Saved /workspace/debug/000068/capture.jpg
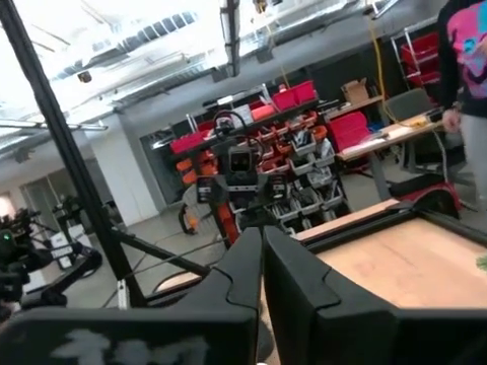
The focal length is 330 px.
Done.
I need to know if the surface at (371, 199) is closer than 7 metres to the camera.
yes
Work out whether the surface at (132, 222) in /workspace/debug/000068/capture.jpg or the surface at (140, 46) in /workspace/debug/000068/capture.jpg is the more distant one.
the surface at (132, 222) in /workspace/debug/000068/capture.jpg
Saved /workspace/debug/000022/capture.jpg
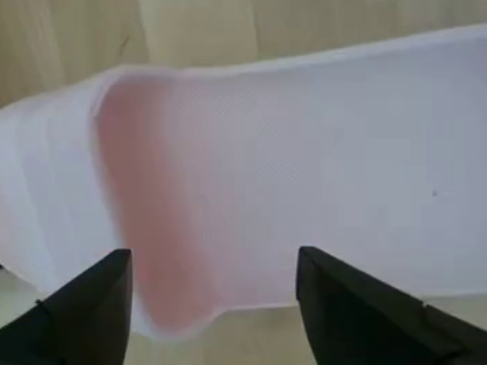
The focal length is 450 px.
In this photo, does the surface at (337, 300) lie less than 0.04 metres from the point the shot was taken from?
no
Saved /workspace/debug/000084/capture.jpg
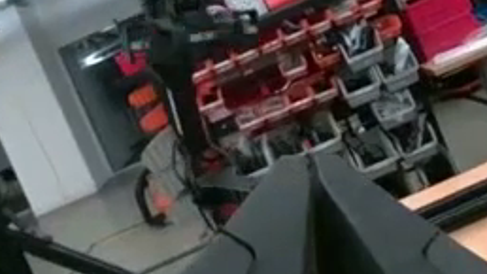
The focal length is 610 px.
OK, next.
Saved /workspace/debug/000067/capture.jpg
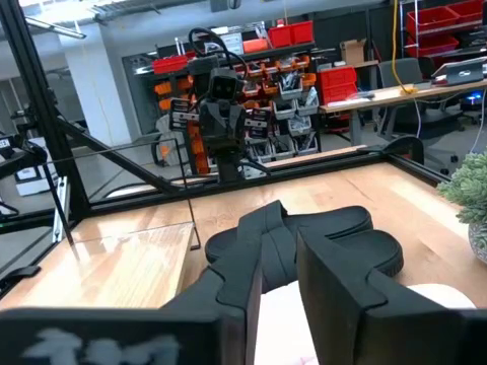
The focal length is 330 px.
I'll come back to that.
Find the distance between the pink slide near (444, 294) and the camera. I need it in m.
0.3 metres
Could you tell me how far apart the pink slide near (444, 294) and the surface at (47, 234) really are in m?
0.8 metres
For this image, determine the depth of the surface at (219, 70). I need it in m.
0.6 metres
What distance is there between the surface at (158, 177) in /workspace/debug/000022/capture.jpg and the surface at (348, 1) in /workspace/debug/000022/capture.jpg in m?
0.1 metres
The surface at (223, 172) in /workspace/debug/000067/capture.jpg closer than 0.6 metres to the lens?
no
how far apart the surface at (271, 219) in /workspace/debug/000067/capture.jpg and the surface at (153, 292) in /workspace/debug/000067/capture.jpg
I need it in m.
0.2 metres
